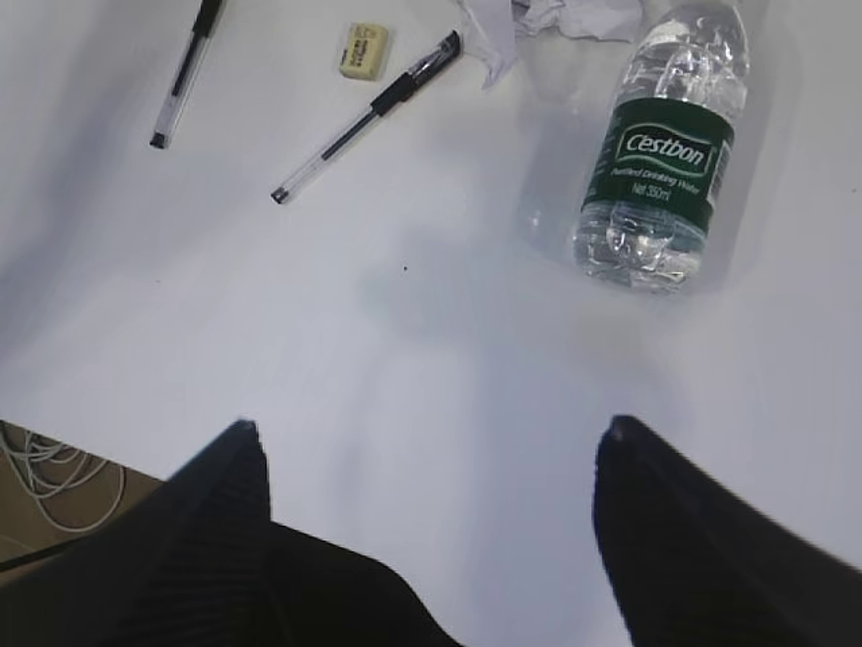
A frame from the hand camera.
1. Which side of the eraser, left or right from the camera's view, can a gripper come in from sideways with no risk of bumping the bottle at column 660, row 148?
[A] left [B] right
[A] left
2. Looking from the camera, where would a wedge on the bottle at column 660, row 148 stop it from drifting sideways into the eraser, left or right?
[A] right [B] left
[B] left
